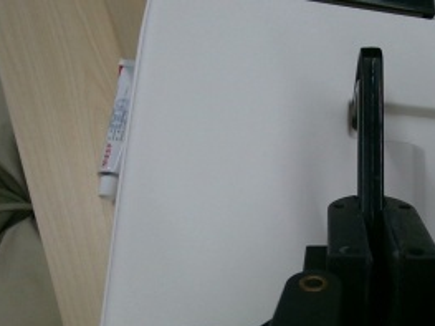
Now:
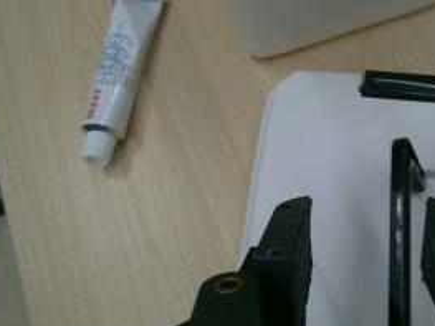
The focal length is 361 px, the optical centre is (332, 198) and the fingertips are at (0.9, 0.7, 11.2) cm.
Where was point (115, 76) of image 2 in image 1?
[122, 134]
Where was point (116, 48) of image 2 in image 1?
[123, 111]
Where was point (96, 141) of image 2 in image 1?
[108, 183]
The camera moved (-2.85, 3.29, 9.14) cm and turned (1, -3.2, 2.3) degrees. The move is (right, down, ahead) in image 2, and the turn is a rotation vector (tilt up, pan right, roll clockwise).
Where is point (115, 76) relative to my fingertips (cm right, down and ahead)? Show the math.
Same point in image 1: (122, 134)
Lens distortion: small
With the camera's turn undone = (122, 134) rotated by (-1, 3.2, -2.3) degrees = (147, 150)
Shift in y = 150 - 76 = 74 px
Pixels from centre = 150 - 198 = -48 px
Depth = (focal length * move down - pixels from centre * move ahead) / shift = (361 * 3.29 - (-48) * 9.14) / 74 = (1187.69 - (-438.72)) / 74 = 1626.41 / 74 = 22.0 cm
Right of the camera = (x - centre x) * depth / focal length = (115 - 332) * 22.0 / 361 = -13.2 cm
Down from the camera = (y - centre y) * depth / focal length = (76 - 198) * 22.0 / 361 = -7.4 cm
From the fingertips = (right, down, depth) - fingertips = (-13.2, -7.4, 22.0) - (0.9, 0.7, 11.2) = (-14.1, -8.1, 10.8) cm
If I closed now, would that point be between the fingertips? no
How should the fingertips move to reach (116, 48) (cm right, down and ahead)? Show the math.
Same point in image 1: (123, 111)
Lens distortion: small
With the camera's turn undone = (123, 111) rotated by (-1, 3.2, -2.3) degrees = (147, 128)
Shift in y = 128 - 48 = 80 px
Pixels from centre = 128 - 198 = -70 px
Depth = (focal length * move down - pixels from centre * move ahead) / shift = (361 * 3.29 - (-70) * 9.14) / 80 = (1187.69 - (-639.8)) / 80 = 1827.49 / 80 = 22.8 cm
Right of the camera = (x - centre x) * depth / focal length = (116 - 332) * 22.8 / 361 = -13.6 cm
Down from the camera = (y - centre y) * depth / focal length = (48 - 198) * 22.8 / 361 = -9.5 cm
From the fingertips = (right, down, depth) - fingertips = (-13.6, -9.5, 22.8) - (0.9, 0.7, 11.2) = (-14.5, -10.2, 11.6) cm
If I closed now, would that point be between the fingertips? no
